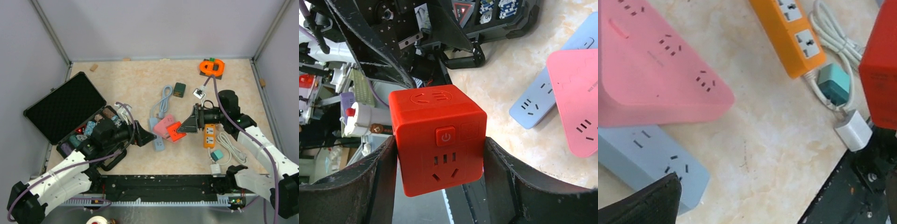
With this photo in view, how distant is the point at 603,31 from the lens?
0.824 feet

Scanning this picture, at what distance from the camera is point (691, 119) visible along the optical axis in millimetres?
300

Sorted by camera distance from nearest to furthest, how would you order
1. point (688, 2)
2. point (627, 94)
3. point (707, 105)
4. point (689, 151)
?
point (627, 94) → point (707, 105) → point (689, 151) → point (688, 2)

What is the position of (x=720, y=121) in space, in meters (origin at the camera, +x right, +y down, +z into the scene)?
(-0.027, 0.010, 0.351)

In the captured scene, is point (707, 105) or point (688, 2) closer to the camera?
point (707, 105)

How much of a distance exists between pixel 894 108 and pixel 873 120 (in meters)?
0.019

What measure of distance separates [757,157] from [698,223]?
0.097 meters

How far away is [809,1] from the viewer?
51.6 cm

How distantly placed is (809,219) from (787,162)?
0.071 metres

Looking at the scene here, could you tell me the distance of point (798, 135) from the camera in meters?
0.416

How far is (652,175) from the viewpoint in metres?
0.254

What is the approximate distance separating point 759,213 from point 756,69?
0.540 ft

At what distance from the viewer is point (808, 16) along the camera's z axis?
466 mm

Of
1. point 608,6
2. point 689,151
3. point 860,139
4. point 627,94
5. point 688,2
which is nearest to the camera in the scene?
point 627,94

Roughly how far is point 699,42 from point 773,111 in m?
0.113

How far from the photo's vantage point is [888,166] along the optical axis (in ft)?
1.616

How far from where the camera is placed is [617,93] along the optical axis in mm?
231

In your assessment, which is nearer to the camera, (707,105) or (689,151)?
(707,105)

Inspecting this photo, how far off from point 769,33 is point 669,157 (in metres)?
0.226

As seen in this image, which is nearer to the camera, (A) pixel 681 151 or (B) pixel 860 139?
(A) pixel 681 151

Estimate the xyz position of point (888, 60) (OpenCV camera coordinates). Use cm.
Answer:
(6.7, -2.5, 15.7)

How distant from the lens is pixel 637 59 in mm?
262

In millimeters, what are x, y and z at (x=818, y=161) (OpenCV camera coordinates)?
(91, 63, 423)
